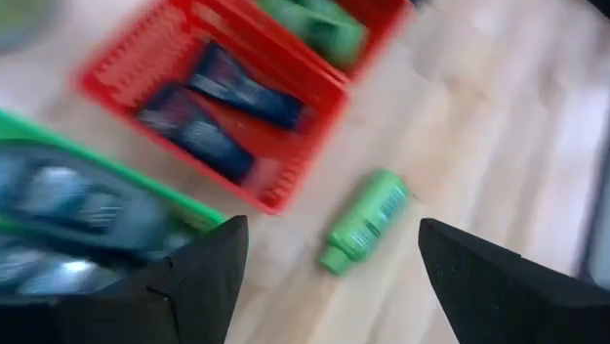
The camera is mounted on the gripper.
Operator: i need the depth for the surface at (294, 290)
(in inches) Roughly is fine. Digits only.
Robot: 10
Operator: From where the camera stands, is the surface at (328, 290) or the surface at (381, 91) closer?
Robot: surface at (328, 290)
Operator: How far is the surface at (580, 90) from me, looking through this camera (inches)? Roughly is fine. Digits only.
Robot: 16
